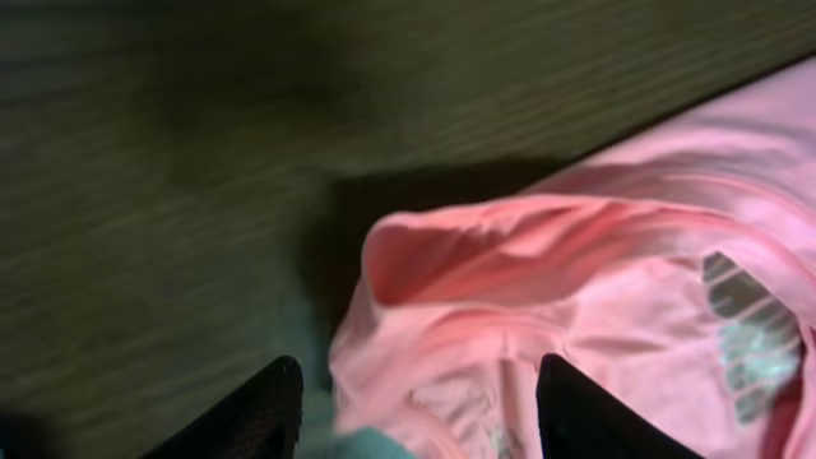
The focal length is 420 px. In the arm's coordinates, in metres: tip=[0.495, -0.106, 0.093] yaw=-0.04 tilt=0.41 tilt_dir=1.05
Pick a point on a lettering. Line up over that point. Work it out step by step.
Lettering: at (754, 333)
Spot straight below the gripper: (371, 294)
Gap right in the picture ≈ 0.223 m
Gap up in the picture ≈ -0.037 m
Picture right, in the arm's axes = (cos(yaw), sin(yaw)) = (cos(-0.04), sin(-0.04)) = (0.999, -0.040)
Picture up, in the arm's axes = (-sin(yaw), cos(yaw)) = (0.040, 0.999)
Move = gap right * picture right + gap up * picture up = 0.223 * (0.999, -0.040) + (-0.037) * (0.040, 0.999) = (0.221, -0.046) m
Target = tip + move = (0.495, -0.106) + (0.221, -0.046) = (0.716, -0.152) m
Length of the move = sqrt(0.221^2 + (-0.046)^2) = 0.226 m
Lined up before moving (within 0.02 m)? 0.226 >= 0.02, so no
